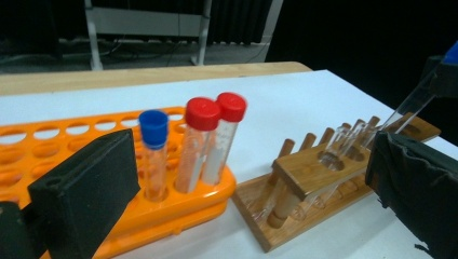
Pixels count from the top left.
How much does the blue cap at <153, 118> measure along its longest side?
1) 2 cm
2) 1 cm
1) 2 cm
Is the orange rack at <39, 144> or is the blue cap at <153, 118> the farther one from the camera?
1) the orange rack
2) the blue cap
1) the orange rack
So how far away from us is the red cap at <231, 101> in this picture?
1) 24 cm
2) 6 cm
3) 10 cm
4) 15 cm
4) 15 cm
